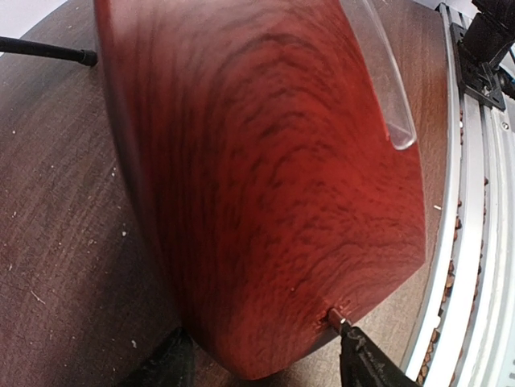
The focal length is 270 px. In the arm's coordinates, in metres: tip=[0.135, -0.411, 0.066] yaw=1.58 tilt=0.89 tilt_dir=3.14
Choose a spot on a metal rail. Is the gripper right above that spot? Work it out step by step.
Metal rail: pixel (474, 201)
Spot straight below the gripper: (267, 342)
Offset right in the picture ≈ 0.174 m
Offset up in the picture ≈ 0.088 m
Picture right, in the arm's axes = (cos(yaw), sin(yaw)) = (cos(1.58), sin(1.58)) = (-0.009, 1.000)
Picture up, in the arm's axes = (-sin(yaw), cos(yaw)) = (-1.000, -0.009)
Move = offset right × picture right + offset up × picture up = 0.174 × (-0.009, 1.000) + 0.088 × (-1.000, -0.009) = (-0.090, 0.173) m
New position = tip + move = (0.135, -0.411) + (-0.090, 0.173) = (0.045, -0.238) m
Length of the move = √((-0.090)² + 0.173²) = 0.195 m
Lined up (within 0.02 m)? 0.195 ≥ 0.02, so no
